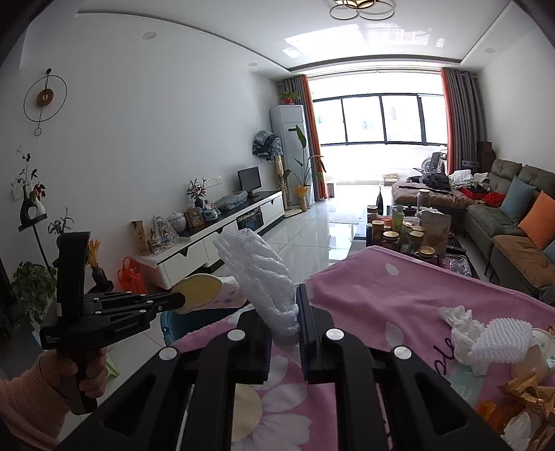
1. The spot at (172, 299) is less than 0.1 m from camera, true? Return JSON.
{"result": false}
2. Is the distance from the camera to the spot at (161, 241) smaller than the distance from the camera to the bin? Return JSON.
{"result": false}
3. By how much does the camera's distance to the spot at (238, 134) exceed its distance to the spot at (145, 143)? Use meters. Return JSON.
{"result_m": 1.10}
